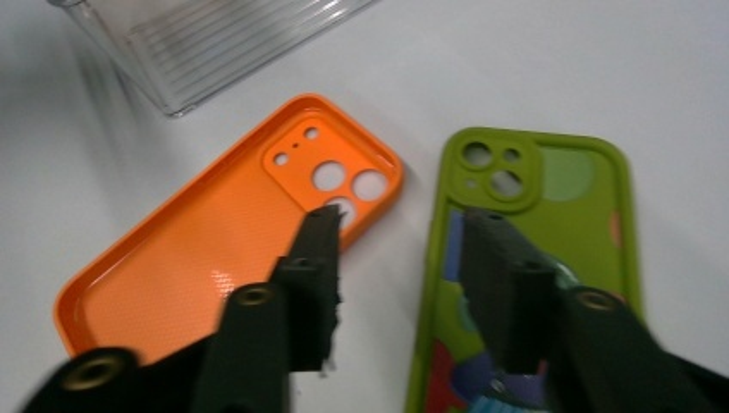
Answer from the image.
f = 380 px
**For this image, determine the depth of the green case at column 569, row 207.**
14.7 cm.

**For this image, determine the depth of the spot at column 129, row 172.**
20.3 cm.

**For this image, determine the depth of the spot at column 74, row 327.**
16.2 cm.

**For this image, determine the depth of the orange case at column 207, row 250.**
17.3 cm.

